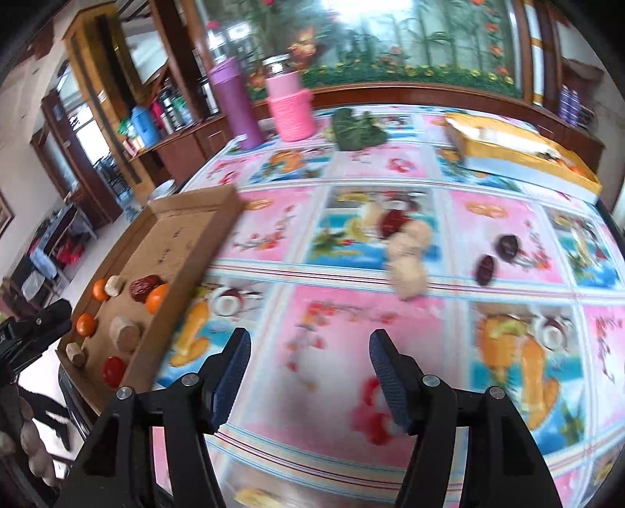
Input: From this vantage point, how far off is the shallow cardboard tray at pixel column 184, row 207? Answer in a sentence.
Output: From the lens, the shallow cardboard tray at pixel column 184, row 207 is about 0.33 metres away.
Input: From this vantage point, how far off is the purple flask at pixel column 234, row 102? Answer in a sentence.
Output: From the lens, the purple flask at pixel column 234, row 102 is about 0.39 metres away.
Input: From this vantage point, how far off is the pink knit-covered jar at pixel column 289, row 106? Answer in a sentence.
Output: From the lens, the pink knit-covered jar at pixel column 289, row 106 is about 0.38 metres away.
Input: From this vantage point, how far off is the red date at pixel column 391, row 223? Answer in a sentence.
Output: From the lens, the red date at pixel column 391, row 223 is about 0.21 metres away.
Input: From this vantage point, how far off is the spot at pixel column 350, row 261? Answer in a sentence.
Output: From the lens, the spot at pixel column 350, row 261 is about 0.21 metres away.
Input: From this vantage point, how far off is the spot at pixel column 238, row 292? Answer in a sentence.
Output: From the lens, the spot at pixel column 238, row 292 is about 0.22 metres away.
